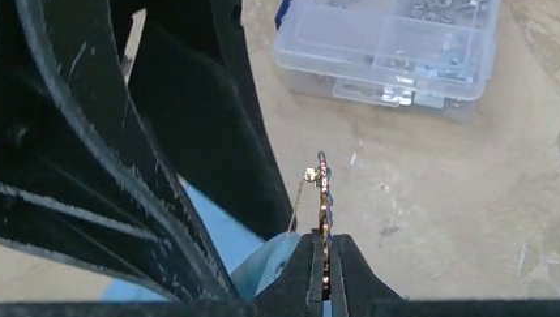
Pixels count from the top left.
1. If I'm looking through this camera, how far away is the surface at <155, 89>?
190mm, roughly.
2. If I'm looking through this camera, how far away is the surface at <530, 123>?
347mm, roughly.
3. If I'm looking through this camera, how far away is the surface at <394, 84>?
340mm, roughly.
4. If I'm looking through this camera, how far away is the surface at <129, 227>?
165mm, roughly.
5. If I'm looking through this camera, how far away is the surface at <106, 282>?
343mm, roughly.
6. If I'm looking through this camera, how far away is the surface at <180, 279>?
170mm, roughly.
